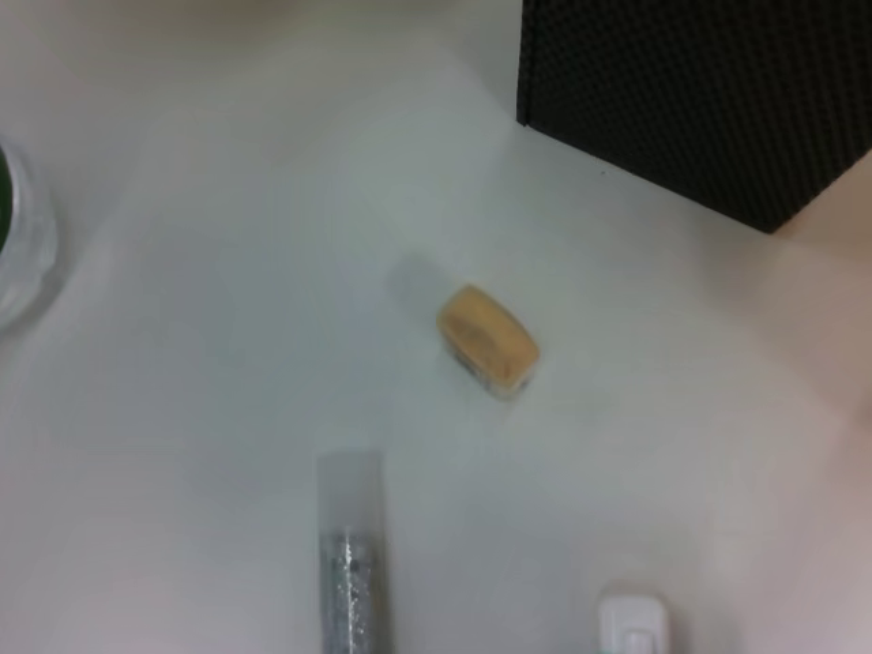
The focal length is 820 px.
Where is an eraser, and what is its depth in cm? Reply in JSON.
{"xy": [487, 338], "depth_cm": 17.4}
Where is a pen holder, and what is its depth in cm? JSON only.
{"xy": [695, 97], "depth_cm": 16.4}
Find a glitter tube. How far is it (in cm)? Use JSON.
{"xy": [350, 559], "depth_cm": 19.0}
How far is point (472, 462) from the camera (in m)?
0.200
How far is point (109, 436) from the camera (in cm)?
20.7
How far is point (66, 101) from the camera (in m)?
0.226
